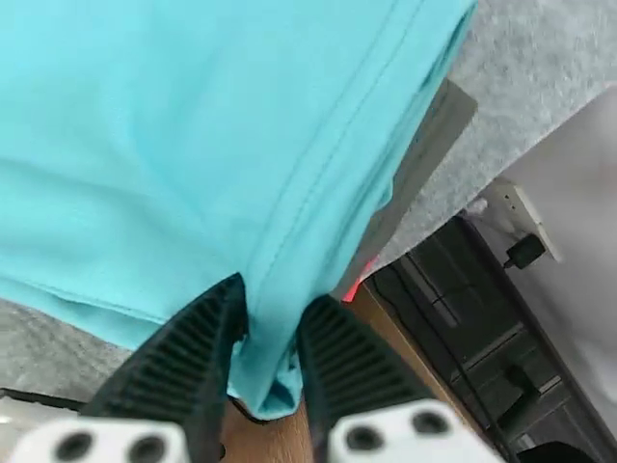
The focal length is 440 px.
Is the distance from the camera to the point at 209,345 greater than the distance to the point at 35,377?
no

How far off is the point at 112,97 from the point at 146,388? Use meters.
0.130 m

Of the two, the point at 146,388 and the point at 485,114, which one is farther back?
the point at 485,114

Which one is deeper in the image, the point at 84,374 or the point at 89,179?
the point at 84,374

